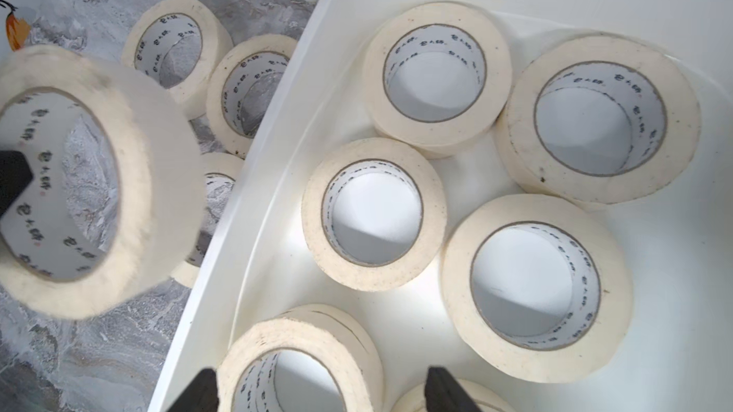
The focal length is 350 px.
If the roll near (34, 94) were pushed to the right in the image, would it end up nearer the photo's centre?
Yes.
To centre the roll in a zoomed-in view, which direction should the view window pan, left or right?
Left.
